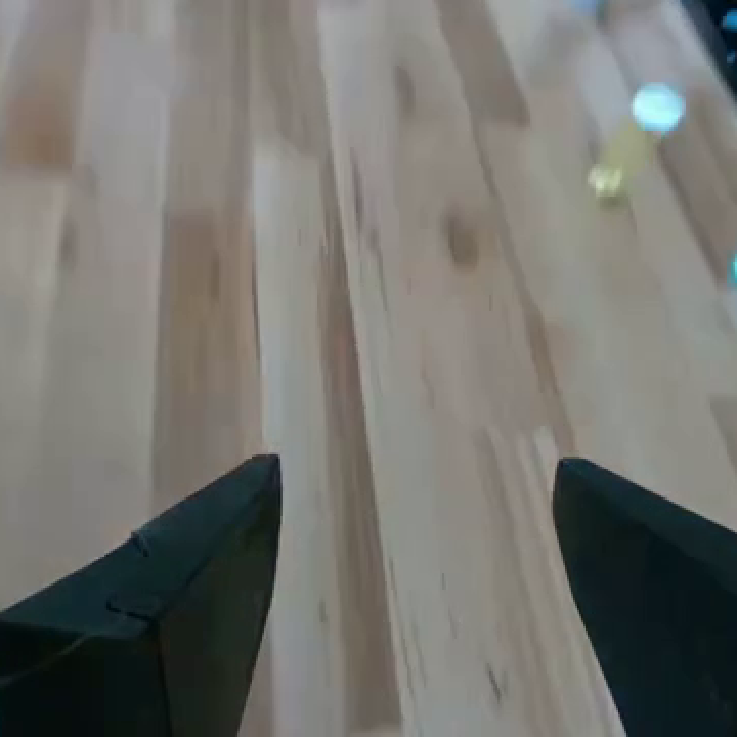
The real width of the white cap at pixel column 660, row 103 is roughly 2.8 cm.
